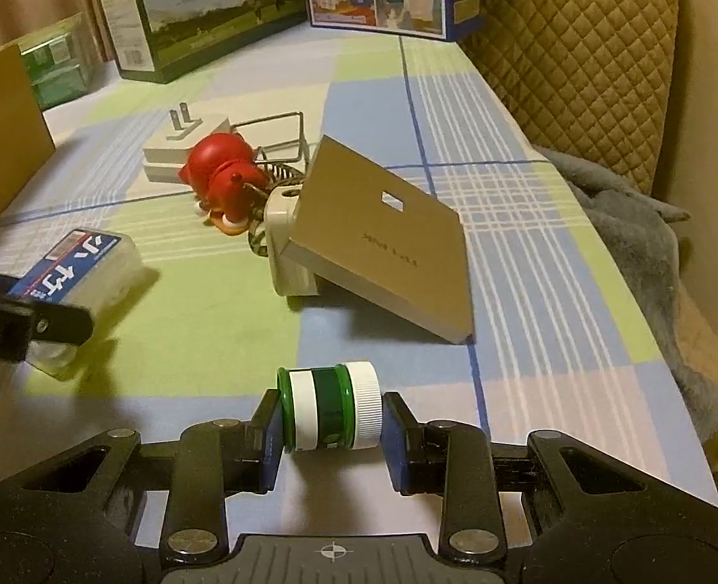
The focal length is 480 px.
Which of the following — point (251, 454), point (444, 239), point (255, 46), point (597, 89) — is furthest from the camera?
point (597, 89)

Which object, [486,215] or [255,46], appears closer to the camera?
[486,215]

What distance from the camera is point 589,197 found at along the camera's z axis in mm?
682

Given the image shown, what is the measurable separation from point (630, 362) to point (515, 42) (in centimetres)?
57.3

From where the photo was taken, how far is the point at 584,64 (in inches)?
24.27

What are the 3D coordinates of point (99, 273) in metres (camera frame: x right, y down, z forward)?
(-0.132, -0.009, 0.219)

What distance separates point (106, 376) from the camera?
0.208 meters

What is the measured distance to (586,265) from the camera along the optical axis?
0.235m

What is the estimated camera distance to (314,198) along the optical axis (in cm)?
20.8

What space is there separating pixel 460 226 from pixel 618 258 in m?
0.446

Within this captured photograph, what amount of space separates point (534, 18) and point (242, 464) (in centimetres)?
70.3

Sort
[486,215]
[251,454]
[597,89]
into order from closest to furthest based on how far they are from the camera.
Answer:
[251,454]
[486,215]
[597,89]

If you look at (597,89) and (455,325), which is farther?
(597,89)

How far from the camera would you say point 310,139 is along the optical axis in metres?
0.359

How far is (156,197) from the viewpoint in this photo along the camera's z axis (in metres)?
0.322

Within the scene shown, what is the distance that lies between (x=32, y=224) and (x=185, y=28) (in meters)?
0.324

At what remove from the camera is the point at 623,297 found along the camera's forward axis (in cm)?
21.7

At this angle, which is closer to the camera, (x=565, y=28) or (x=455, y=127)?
(x=455, y=127)

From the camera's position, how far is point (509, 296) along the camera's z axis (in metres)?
0.226

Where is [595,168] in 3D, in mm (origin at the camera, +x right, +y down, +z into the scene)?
(378, -194, 680)

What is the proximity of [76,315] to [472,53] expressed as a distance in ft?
2.012

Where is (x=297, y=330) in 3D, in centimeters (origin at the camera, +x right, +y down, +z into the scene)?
(-2.8, 1.8, 22.1)

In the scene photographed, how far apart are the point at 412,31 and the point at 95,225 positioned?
438 mm
